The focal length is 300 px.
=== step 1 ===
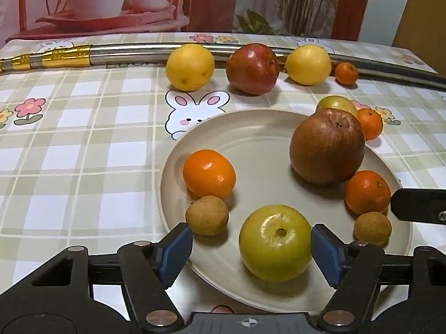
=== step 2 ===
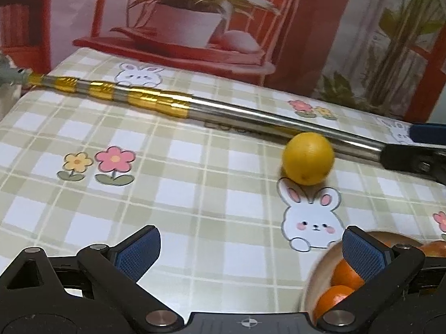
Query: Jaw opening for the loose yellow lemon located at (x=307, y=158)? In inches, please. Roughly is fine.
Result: 2 inches
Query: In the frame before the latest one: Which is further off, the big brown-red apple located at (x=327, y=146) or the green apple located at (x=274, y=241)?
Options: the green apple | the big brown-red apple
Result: the big brown-red apple
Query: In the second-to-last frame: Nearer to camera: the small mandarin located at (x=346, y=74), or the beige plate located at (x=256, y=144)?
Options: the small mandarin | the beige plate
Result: the beige plate
